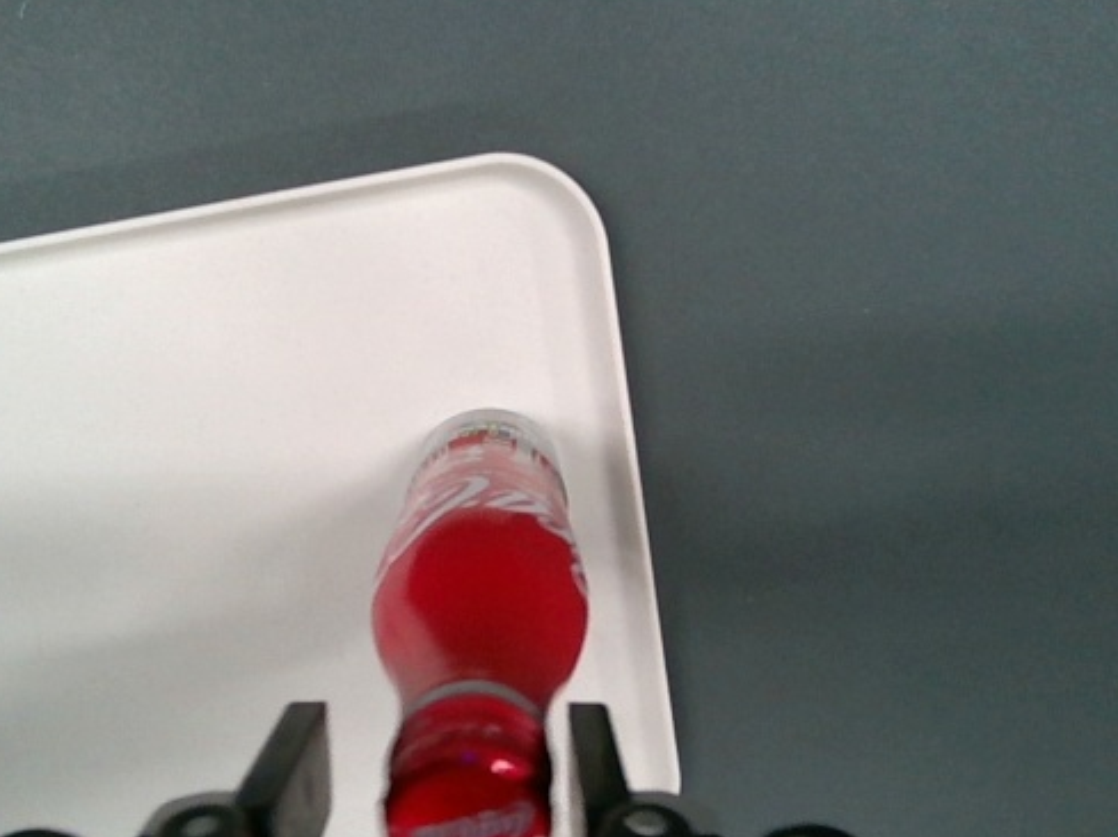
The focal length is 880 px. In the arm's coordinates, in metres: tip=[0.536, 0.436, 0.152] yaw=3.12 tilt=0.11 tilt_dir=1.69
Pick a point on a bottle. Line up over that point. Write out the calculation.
Bottle: pixel (483, 584)
Where the gripper would land: (435, 749)
Gap right in the picture: about 0.010 m
Gap up in the picture: about 0.019 m
Picture right, in the arm's axes = (cos(yaw), sin(yaw)) = (cos(3.12), sin(3.12)) = (-1.000, 0.022)
Picture up, in the arm's axes = (-sin(yaw), cos(yaw)) = (-0.022, -1.000)
Move = gap right * picture right + gap up * picture up = 0.010 * (-1.000, 0.022) + 0.019 * (-0.022, -1.000) = (-0.010, -0.019) m
Goal = tip + move = (0.536, 0.436) + (-0.010, -0.019) = (0.526, 0.417) m
Distance to move = sqrt((-0.010)^2 + (-0.019)^2) = 0.021 m
Already lined up (within 0.02 m)? 0.021 >= 0.02, so no
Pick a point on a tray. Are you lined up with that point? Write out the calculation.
Tray: pixel (76, 485)
Where the gripper would land: (435, 749)
Gap right in the picture: about -0.135 m
Gap up in the picture: about 0.005 m
Picture right, in the arm's axes = (cos(yaw), sin(yaw)) = (cos(3.12), sin(3.12)) = (-1.000, 0.022)
Picture up, in the arm's axes = (-sin(yaw), cos(yaw)) = (-0.022, -1.000)
Move = gap right * picture right + gap up * picture up = -0.135 * (-1.000, 0.022) + 0.005 * (-0.022, -1.000) = (0.135, -0.008) m
Goal = tip + move = (0.536, 0.436) + (0.135, -0.008) = (0.671, 0.428) m
Distance to move = sqrt(0.135^2 + (-0.008)^2) = 0.135 m
Lined up (within 0.02 m)? 0.135 >= 0.02, so no
